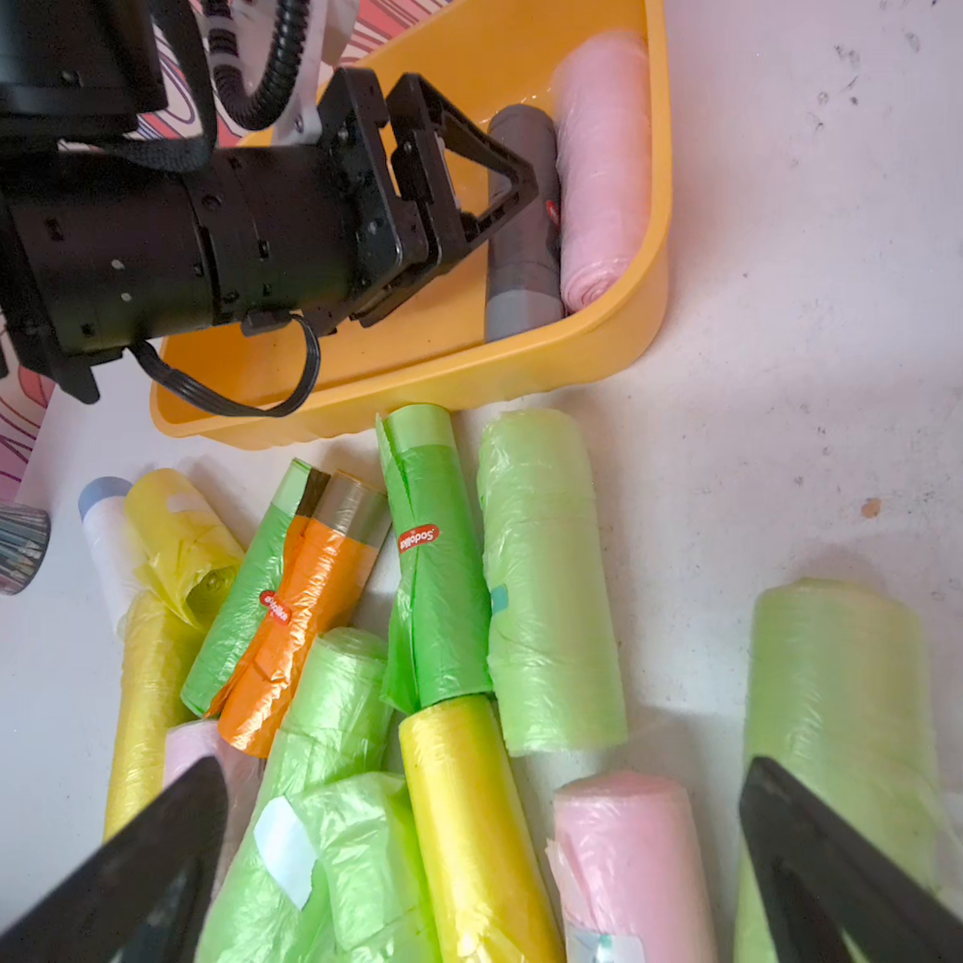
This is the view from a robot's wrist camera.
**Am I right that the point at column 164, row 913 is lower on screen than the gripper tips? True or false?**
true

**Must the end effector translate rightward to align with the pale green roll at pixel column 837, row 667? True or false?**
true

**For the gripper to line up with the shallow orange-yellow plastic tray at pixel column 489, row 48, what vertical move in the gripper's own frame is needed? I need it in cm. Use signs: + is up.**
16.7

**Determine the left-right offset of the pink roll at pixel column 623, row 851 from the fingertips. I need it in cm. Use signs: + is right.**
4.7

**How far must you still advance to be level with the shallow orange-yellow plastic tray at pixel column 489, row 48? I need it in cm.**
37.1

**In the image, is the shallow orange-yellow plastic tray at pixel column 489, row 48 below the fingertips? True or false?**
false

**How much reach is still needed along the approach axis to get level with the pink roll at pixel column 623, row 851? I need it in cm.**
4.8

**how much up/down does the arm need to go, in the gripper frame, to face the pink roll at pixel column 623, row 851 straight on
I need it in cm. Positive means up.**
-9.7

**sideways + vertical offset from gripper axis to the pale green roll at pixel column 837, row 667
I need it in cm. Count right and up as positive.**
11.2, -3.8

